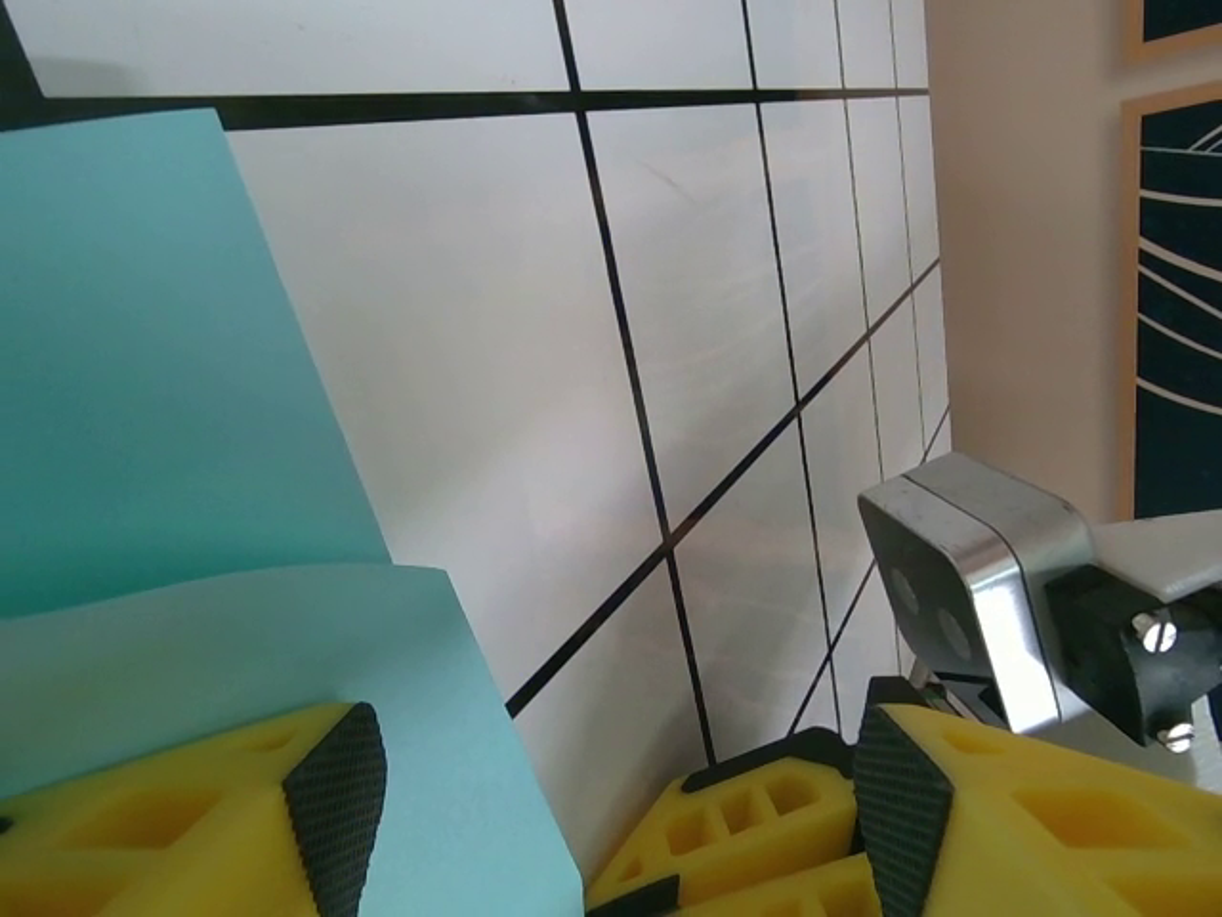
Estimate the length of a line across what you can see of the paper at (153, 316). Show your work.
True span ≈ 5.0 cm
Edges: (124, 119), (192, 576)
Span in the image = √((192 − 124)² + (576 − 119)²) = 462 px
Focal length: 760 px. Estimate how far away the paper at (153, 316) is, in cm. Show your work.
Distance = focal length × true span / span in the image = 760 × 5.0 / 462 = 8.2 cm
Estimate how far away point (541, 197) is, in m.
0.14
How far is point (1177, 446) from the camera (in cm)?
52.6
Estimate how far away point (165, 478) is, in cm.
8.3
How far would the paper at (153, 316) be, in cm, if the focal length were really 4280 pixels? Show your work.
Distance = focal length × true span / span in the image = 4280 × 5.0 / 462 = 46.3 cm
